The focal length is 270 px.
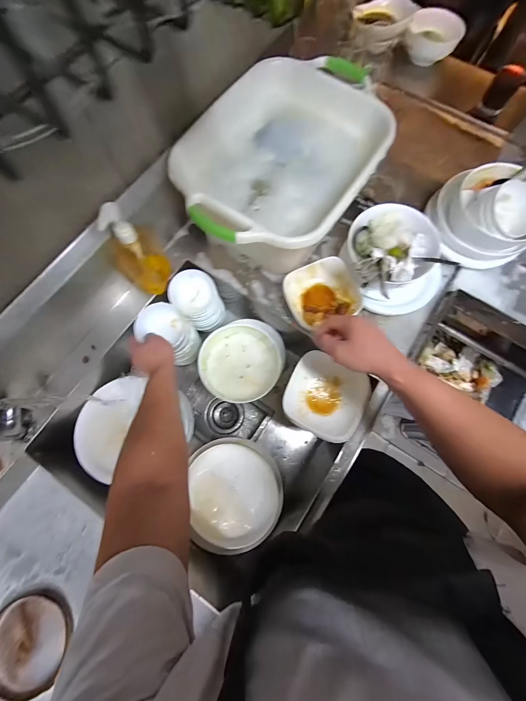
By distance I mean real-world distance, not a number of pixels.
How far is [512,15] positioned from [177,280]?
7.800 ft

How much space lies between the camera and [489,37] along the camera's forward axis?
1.533m

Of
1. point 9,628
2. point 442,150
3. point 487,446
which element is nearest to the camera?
point 487,446

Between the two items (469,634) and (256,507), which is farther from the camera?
(256,507)

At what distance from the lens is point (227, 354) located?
0.668 metres

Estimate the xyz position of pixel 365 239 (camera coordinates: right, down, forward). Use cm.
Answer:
(23.8, -25.7, 61.4)

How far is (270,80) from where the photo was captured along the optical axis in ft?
1.867

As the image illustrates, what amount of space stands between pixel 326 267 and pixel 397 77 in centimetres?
82.1

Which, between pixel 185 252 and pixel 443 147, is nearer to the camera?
pixel 185 252

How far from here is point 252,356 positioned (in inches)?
26.40

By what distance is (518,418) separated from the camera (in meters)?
0.762

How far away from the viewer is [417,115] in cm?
75.1

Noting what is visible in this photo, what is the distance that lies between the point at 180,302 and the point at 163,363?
21.4cm

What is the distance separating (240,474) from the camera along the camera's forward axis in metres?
0.662

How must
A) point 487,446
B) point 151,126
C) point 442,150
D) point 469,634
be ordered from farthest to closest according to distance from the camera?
1. point 442,150
2. point 151,126
3. point 487,446
4. point 469,634

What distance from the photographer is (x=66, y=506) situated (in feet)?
1.946

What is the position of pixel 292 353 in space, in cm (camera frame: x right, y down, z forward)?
(8.5, 0.7, 75.4)

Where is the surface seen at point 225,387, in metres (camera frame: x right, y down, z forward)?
(-0.091, 0.089, 0.645)

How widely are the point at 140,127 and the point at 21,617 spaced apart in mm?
985

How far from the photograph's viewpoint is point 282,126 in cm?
59.2

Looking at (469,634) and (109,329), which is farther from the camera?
(109,329)

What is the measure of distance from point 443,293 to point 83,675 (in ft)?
2.591

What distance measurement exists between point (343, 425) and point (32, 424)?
2.128ft
